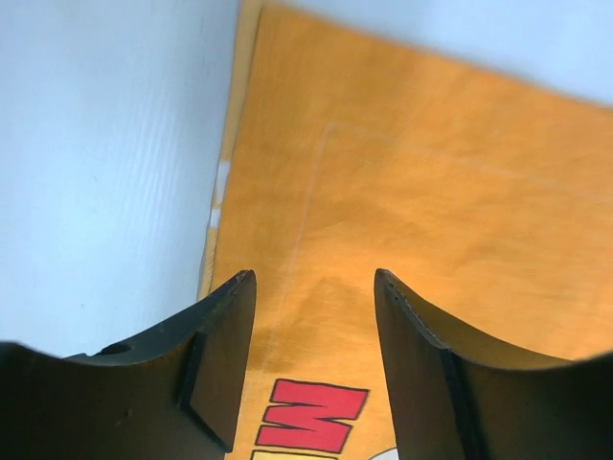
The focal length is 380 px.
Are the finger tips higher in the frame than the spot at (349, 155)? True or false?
False.
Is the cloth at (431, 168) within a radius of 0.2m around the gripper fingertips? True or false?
True.
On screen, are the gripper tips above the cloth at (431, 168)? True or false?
False.
